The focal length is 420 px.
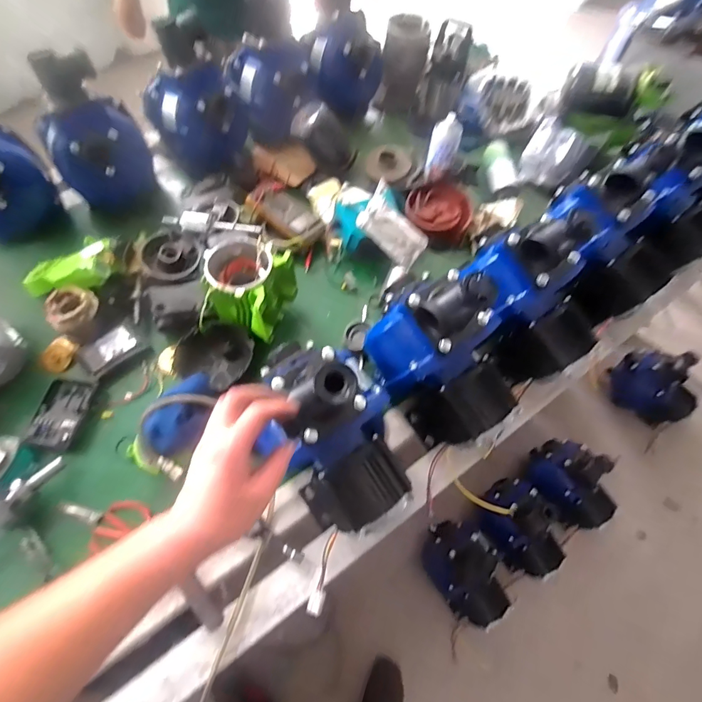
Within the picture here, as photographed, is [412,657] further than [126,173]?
Yes

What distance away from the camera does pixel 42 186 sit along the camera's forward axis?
891mm

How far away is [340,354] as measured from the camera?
60.3cm

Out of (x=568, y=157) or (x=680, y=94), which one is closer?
(x=568, y=157)

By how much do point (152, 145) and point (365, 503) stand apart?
1061mm

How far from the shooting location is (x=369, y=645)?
119.7 cm

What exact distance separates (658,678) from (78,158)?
233.1 cm

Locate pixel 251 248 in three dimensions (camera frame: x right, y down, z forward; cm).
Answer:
(-19.3, -19.9, 80.6)

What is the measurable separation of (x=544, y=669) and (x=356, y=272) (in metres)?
1.643

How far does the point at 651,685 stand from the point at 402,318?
1.787m

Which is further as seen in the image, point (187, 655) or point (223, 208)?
point (223, 208)

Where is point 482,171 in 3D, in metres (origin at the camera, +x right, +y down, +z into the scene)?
(0.335, -0.455, 1.053)

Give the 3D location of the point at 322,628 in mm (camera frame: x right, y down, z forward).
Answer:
(-84, 821, 1226)

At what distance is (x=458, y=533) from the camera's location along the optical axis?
46.14 inches

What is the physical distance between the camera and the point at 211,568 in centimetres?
64.6

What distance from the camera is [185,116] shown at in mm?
920

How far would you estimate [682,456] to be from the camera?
1472 mm

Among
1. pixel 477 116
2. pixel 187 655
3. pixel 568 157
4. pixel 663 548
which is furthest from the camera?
pixel 663 548

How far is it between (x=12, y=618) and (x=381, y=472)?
419mm

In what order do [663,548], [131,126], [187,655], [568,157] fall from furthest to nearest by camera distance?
[663,548]
[568,157]
[131,126]
[187,655]

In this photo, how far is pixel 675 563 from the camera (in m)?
1.434

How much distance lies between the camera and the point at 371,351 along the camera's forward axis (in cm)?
68.5

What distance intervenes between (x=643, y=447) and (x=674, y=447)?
98 millimetres
